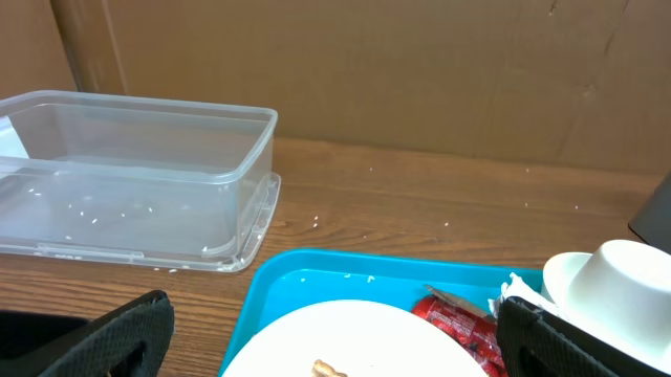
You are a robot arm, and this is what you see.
Query: Taking x to grow rightward, would the offset dx = x_centre - x_object for the red wrapper at 462,325 be positive or negative?
Result: negative
Query: Swiping the red wrapper at 462,325 away from the gripper: right or left, from the camera's view?
Result: right
